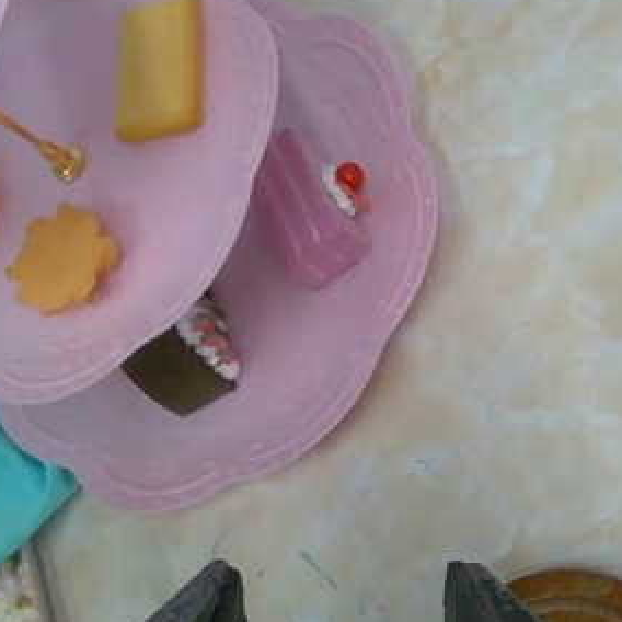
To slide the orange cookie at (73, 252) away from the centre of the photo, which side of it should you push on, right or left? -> Right
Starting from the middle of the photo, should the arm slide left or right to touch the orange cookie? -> Left
